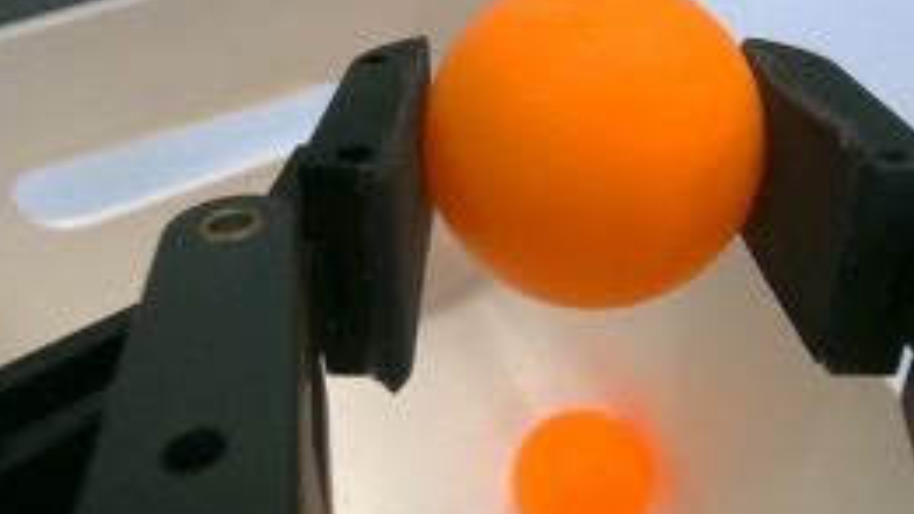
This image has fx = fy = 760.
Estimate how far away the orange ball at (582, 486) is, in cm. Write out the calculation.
Actual span ≈ 4.2 cm
Endpoints: (513, 486), (653, 486)
Span in the image = 653 − 513 = 140 px
Distance = focal length × actual span ÷ span in the image = 760 × 4.2 ÷ 140 = 22.8 cm
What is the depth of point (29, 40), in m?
0.154
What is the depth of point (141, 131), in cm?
18.1
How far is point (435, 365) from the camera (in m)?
0.258
